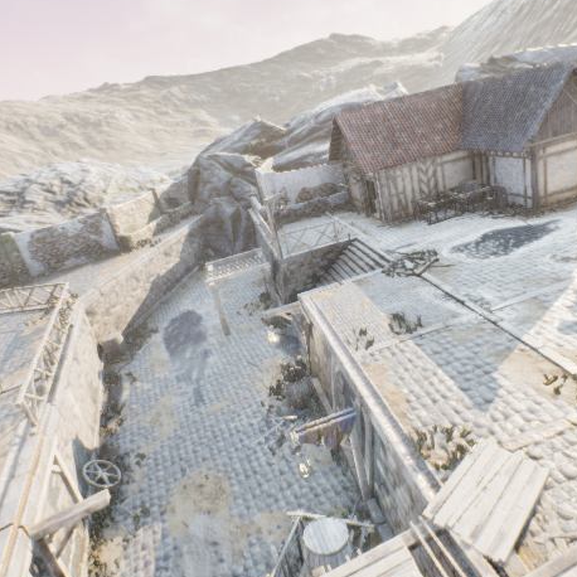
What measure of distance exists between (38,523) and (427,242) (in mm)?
15488

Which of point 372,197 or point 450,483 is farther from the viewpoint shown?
point 372,197

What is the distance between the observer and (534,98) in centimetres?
1618

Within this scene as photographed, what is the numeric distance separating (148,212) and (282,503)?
84.1 feet

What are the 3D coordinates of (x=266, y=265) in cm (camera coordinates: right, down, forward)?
(-108, -124, 1997)

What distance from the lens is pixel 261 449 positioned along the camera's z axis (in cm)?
1364

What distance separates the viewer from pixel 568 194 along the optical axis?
17508 millimetres

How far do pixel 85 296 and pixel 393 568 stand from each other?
19.1 m

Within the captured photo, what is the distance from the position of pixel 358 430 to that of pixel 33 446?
8261 mm

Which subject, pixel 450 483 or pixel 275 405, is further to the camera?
pixel 275 405

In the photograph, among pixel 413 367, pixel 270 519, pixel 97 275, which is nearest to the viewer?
pixel 413 367

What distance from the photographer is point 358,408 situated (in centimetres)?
1099

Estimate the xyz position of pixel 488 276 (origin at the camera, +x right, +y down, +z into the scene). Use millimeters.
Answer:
(6722, -448, 13395)

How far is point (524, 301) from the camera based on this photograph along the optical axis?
38.0 feet

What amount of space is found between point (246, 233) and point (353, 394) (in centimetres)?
2273

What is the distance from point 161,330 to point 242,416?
993 centimetres

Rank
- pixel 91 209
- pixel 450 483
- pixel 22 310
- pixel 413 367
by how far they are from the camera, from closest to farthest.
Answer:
pixel 450 483 → pixel 413 367 → pixel 22 310 → pixel 91 209

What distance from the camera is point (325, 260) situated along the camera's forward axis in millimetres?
20194

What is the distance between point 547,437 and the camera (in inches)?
299

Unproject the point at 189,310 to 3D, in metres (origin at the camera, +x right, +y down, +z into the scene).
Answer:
(-5.96, 1.20, 24.90)

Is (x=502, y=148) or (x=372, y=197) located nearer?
(x=502, y=148)

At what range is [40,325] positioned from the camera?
742 inches

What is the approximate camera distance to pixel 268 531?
11.1 m
